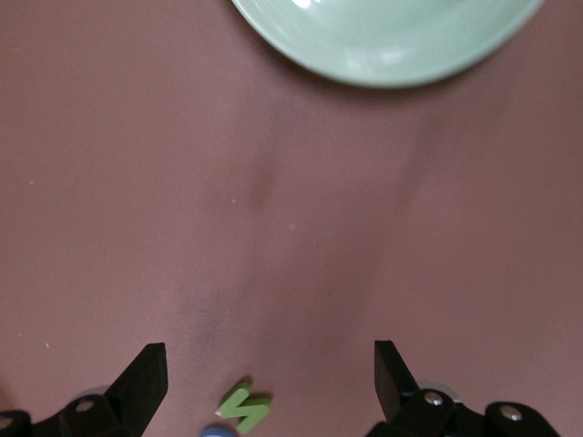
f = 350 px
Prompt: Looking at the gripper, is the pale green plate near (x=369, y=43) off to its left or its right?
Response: right

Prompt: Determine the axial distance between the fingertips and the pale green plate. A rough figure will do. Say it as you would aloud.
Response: fifty-seven millimetres

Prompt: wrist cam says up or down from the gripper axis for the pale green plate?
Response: up

